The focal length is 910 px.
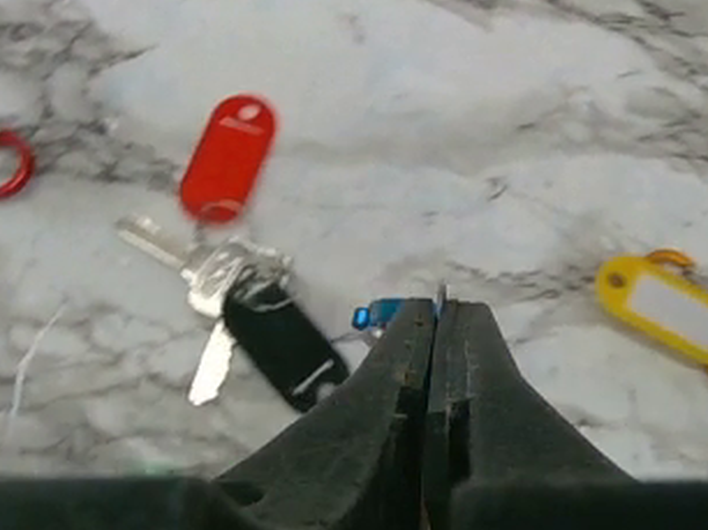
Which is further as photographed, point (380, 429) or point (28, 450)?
point (28, 450)

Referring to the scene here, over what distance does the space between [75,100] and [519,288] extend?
0.164 meters

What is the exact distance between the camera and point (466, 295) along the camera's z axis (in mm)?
289

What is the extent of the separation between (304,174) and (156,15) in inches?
3.29

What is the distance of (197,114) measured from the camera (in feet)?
1.042

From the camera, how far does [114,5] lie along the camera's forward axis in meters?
0.334

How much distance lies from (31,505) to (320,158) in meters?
0.276

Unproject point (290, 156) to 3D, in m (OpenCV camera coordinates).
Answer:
(-0.021, -0.037, 0.310)

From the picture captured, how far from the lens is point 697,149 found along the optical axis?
11.74 inches

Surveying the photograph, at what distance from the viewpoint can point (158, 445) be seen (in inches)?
11.18

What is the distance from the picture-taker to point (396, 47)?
0.320 m

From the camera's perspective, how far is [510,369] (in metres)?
0.110

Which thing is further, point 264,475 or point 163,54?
point 163,54

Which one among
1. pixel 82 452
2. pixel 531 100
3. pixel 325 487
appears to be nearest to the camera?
pixel 325 487

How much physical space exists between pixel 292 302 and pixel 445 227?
0.055 meters

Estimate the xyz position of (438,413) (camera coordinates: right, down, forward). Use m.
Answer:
(0.009, 0.016, 0.097)

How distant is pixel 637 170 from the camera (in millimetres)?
298

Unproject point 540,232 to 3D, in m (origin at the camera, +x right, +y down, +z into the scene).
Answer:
(0.061, -0.011, 0.294)

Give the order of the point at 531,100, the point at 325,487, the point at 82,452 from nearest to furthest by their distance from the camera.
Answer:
the point at 325,487
the point at 82,452
the point at 531,100

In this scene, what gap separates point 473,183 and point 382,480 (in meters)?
0.230

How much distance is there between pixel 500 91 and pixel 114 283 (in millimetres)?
142

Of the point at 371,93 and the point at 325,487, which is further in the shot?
the point at 371,93

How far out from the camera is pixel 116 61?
12.87 inches
